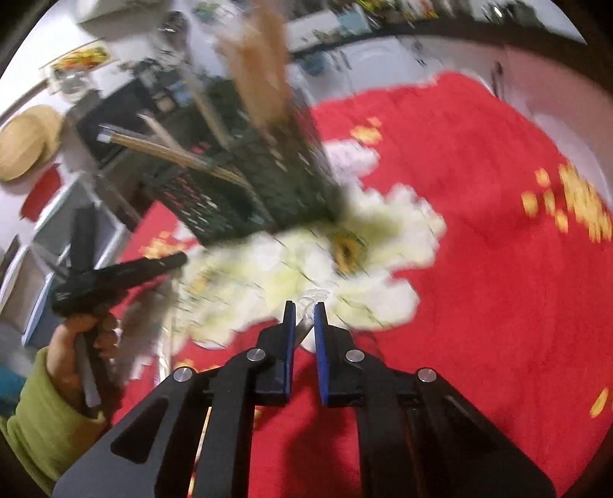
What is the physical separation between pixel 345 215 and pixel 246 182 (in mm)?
94

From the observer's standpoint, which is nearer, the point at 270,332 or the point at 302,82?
the point at 270,332

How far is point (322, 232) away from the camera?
210mm

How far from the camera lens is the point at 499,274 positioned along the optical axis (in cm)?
11.7

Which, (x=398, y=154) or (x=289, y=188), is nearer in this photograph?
(x=289, y=188)

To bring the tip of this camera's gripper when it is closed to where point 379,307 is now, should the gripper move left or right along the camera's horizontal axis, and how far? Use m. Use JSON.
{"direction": "right", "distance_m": 0.048}

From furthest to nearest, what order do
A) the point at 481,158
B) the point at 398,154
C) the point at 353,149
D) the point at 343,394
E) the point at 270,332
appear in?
the point at 353,149
the point at 398,154
the point at 481,158
the point at 270,332
the point at 343,394

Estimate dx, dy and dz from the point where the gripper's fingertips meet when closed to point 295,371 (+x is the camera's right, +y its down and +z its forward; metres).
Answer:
(-0.007, 0.042, 0.011)

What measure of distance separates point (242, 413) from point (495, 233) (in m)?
0.186

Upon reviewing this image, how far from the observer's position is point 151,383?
17.2 centimetres

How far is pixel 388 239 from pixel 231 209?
15.3 centimetres

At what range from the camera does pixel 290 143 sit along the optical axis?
16.3cm

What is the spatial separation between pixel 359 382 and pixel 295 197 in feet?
0.555

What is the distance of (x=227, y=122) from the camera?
0.218m

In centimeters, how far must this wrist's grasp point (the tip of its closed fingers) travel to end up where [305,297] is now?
4.6

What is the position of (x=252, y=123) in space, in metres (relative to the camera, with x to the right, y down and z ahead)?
(-0.039, -0.094, 0.153)

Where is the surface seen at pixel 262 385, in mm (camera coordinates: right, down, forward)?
(-14, 45, 69)

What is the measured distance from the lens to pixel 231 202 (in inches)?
8.71

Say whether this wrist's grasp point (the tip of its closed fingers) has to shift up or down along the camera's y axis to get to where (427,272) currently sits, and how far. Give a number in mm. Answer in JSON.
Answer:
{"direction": "up", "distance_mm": 22}

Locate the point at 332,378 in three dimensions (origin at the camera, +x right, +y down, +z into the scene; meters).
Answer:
(0.009, 0.043, 0.072)

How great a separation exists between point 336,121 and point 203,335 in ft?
1.248

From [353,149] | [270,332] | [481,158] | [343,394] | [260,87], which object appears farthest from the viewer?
[353,149]

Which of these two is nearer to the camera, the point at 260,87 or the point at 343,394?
the point at 343,394

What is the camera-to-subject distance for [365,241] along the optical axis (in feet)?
0.604

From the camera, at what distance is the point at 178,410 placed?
50mm

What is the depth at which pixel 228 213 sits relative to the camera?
232 millimetres

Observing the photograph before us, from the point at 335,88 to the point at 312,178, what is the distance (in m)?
1.517
